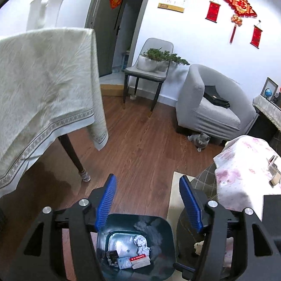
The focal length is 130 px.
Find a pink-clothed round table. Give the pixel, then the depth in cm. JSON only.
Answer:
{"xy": [256, 173], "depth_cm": 23.8}

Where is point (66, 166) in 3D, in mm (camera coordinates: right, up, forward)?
(-479, -162, 747)

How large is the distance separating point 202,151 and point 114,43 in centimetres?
253.1

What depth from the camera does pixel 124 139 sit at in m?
1.046

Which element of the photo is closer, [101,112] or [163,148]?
[101,112]

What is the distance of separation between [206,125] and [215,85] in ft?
2.031

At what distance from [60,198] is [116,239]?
0.368 metres

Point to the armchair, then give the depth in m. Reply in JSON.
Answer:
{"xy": [213, 103], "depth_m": 1.089}

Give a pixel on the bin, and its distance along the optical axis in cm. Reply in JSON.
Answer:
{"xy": [166, 225], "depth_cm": 35.6}

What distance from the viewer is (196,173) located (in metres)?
0.897

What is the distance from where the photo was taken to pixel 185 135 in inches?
49.08

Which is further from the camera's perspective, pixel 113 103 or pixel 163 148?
pixel 113 103

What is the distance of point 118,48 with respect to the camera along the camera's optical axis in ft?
7.603

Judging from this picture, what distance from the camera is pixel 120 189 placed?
71.7 cm

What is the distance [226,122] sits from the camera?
3.301ft

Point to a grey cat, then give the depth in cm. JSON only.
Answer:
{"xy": [200, 139], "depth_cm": 106.6}

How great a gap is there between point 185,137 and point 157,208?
771 millimetres

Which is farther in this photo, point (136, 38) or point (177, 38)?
point (136, 38)

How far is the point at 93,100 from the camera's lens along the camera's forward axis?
1.266 feet

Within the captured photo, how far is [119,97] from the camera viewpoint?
5.377ft

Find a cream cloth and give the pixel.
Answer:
[29, 90]

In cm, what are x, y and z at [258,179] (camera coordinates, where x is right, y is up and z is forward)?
(28.9, -9.6, 22.0)
